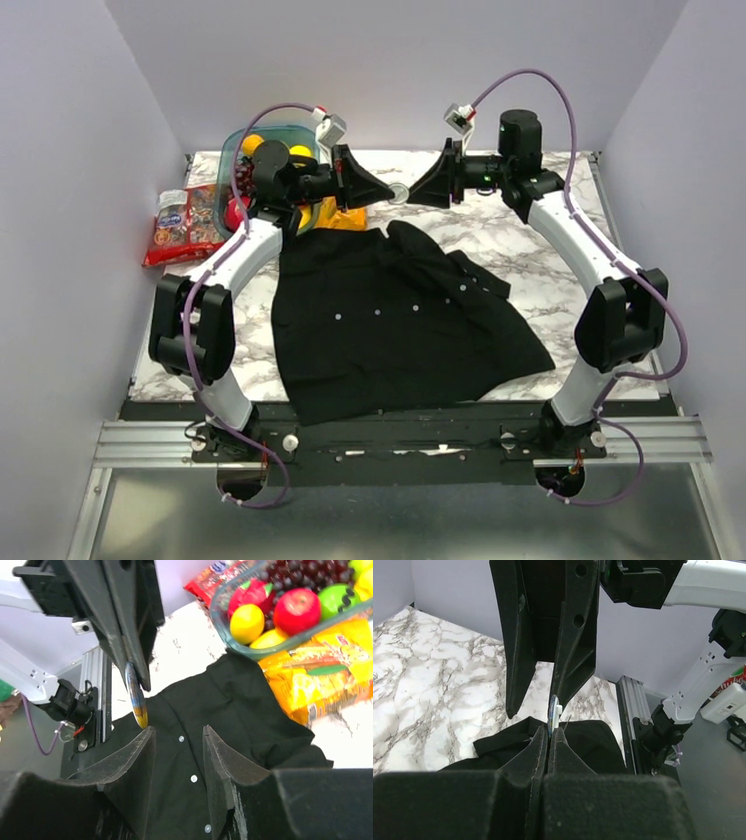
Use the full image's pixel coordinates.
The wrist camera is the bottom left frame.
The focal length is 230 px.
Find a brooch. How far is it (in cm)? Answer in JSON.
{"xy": [137, 700], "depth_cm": 13.1}
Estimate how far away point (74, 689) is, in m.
0.58
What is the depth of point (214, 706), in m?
0.48
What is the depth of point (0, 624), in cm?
68.4
